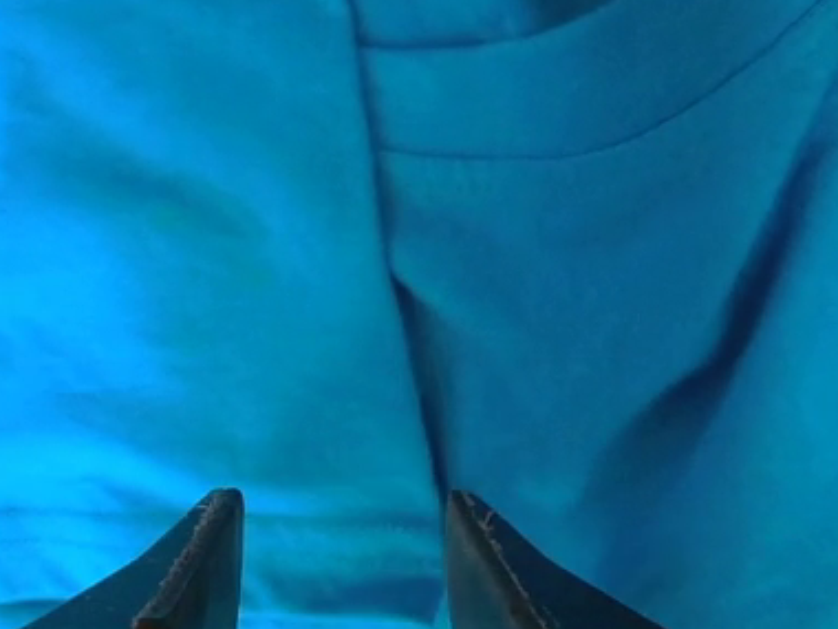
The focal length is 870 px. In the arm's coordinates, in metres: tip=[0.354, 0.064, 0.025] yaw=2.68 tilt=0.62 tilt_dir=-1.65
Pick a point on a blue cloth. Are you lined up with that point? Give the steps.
Blue cloth: at (89, 195)
Where the gripper would land if lowered vertically: (357, 490)
Gap right in the image ≈ -0.048 m
Gap up in the image ≈ 0.053 m
Image right, in the arm's axes = (cos(yaw), sin(yaw)) = (cos(2.68), sin(2.68)) = (-0.895, 0.445)
Image up, in the arm's axes = (-sin(yaw), cos(yaw)) = (-0.445, -0.895)
Move = gap right × image right + gap up × image up = -0.048 × (-0.895, 0.445) + 0.053 × (-0.445, -0.895) = (0.019, -0.069) m
Target = tip + move = (0.354, 0.064) + (0.019, -0.069) = (0.373, -0.005) m
Length of the move = √(0.019² + (-0.069)²) = 0.072 m
Lined up (within 0.02 m)? 0.072 ≥ 0.02, so no
